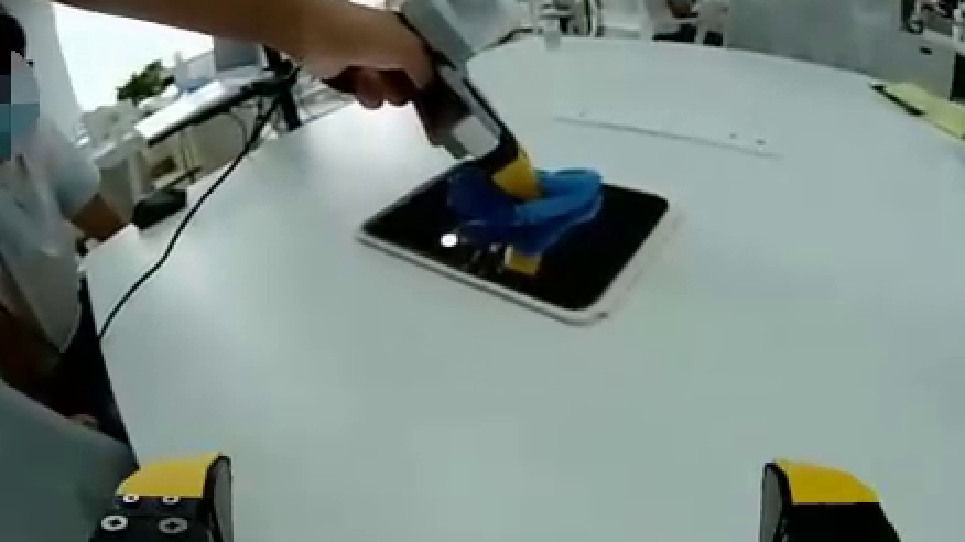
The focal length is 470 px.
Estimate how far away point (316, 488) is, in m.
0.201
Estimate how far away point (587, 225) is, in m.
0.348
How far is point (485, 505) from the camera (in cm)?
18.3
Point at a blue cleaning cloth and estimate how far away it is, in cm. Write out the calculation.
Position in the image: (527, 225)
Opposite edges: (454, 211), (595, 214)
Span in the image = sqrt((595 - 454)**2 + (214 - 211)**2) = 141 px
Real span ~ 11.0 cm
Distance = focal length * real span / span in the image = 470 * 11.0 / 141 = 36.7 cm
